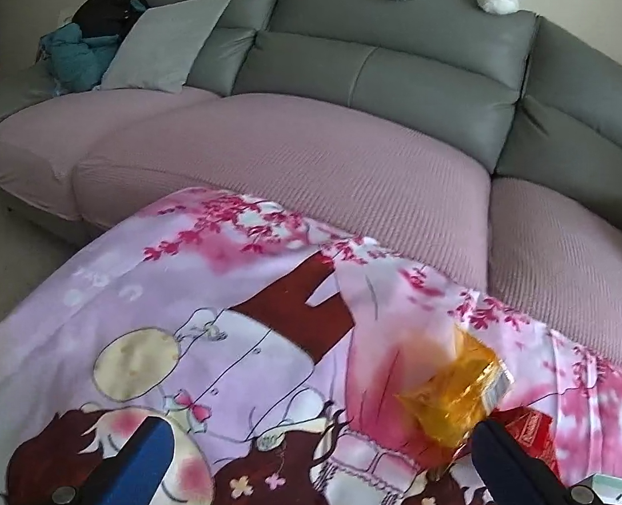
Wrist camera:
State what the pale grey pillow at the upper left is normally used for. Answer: It is normally used for resting against comfortably while sitting or lying down.
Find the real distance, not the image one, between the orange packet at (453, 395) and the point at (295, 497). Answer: 11.8 centimeters
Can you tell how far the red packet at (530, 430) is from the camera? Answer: 17.2 centimeters
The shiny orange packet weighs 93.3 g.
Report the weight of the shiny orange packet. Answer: The shiny orange packet weighs 93.3 g.
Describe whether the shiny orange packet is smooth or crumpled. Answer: It is crumpled.
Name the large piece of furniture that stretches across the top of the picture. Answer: It is a sofa with a grey backrest and pink seats.
